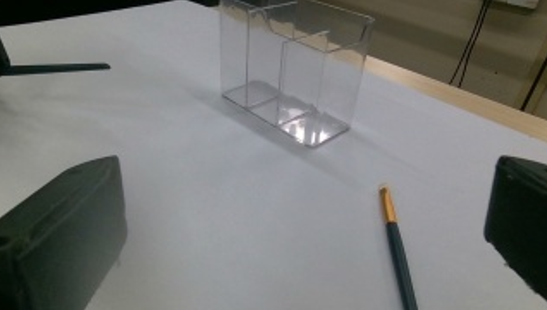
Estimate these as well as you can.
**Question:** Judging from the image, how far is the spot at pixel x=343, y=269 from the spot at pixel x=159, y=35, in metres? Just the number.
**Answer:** 0.425

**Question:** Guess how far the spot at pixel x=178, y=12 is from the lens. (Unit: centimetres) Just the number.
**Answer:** 60.2

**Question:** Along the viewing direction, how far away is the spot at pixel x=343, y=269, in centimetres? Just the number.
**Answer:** 21.5

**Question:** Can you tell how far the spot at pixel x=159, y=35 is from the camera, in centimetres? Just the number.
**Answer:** 51.1

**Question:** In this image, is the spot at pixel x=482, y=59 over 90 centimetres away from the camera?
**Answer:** yes

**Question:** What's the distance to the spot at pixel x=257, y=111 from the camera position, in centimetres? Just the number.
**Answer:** 34.4

